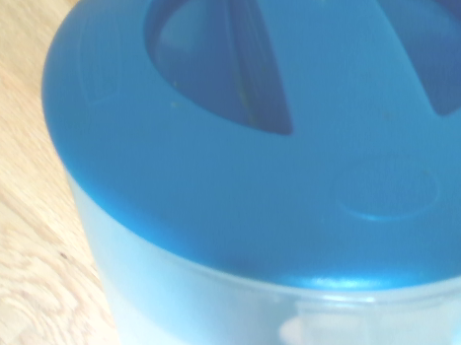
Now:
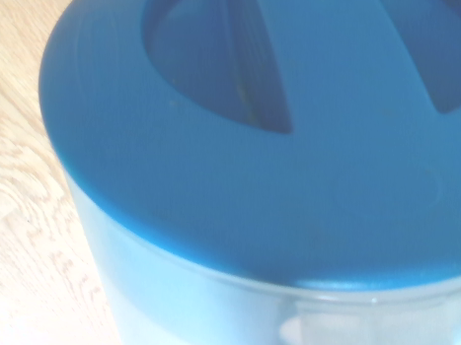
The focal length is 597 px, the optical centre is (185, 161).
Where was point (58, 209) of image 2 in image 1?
[73, 321]
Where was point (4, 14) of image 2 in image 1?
[2, 128]
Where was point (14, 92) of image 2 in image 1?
[17, 202]
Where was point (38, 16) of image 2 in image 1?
[35, 126]
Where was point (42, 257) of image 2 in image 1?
out of view
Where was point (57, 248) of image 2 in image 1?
out of view
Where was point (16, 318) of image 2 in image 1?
out of view
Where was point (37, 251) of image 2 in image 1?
out of view
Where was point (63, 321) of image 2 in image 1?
out of view
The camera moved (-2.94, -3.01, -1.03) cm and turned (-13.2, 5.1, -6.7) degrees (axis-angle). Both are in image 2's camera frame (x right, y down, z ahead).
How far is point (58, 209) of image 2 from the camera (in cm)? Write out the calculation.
Same point in image 1: (73, 321)
Lens distortion: small
Corrected for the turn = (73, 321) rotated by (13.2, -5.1, 6.7) degrees = (11, 165)
Shift in x = 11 - 58 = -47 px
Pixels from centre = 11 - 185 = -174 px
Depth = (focal length * move right - pixels from centre * move ahead) / shift = (597 * (-2.94) - (-174) * (-1.03)) / (-47) = (-1755.18 - 179.22) / (-47) = -1934.4 / (-47) = 41.2 cm
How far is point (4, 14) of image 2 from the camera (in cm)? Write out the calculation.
Same point in image 1: (2, 128)
Lens distortion: small
Corrected for the turn = (2, 128) rotated by (13.2, -5.1, 6.7) degrees = (-54, -44)
Shift in x = -54 - 4 = -58 px
Pixels from centre = -54 - 185 = -239 px
Depth = (focal length * move right - pixels from centre * move ahead) / shift = (597 * (-2.94) - (-239) * (-1.03)) / (-58) = (-1755.18 - 246.17) / (-58) = -2001.35 / (-58) = 34.5 cm
